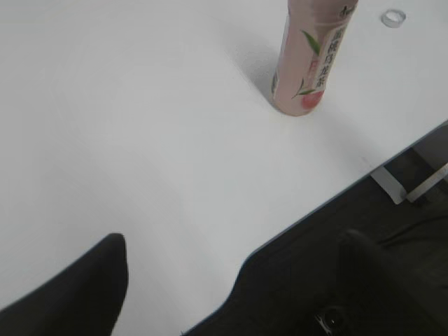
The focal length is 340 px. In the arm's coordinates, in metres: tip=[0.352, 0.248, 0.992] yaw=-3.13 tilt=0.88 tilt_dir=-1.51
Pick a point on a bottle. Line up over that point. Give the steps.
Bottle: pixel (316, 22)
Spot straight below the gripper: (241, 316)
Error right in the picture ~ 0.070 m
Error up in the picture ~ 0.222 m
Picture right, in the arm's axes = (cos(yaw), sin(yaw)) = (cos(-3.13), sin(-3.13)) = (-1.000, -0.012)
Picture up, in the arm's axes = (-sin(yaw), cos(yaw)) = (0.012, -1.000)
Move = error right * picture right + error up * picture up = 0.070 * (-1.000, -0.012) + 0.222 * (0.012, -1.000) = (-0.067, -0.223) m
Goal = tip + move = (0.352, 0.248) + (-0.067, -0.223) = (0.285, 0.025) m
Length of the move = sqrt((-0.067)**2 + (-0.223)**2) = 0.233 m
Lined up before moving (within 0.02 m)? 0.233 >= 0.02, so no
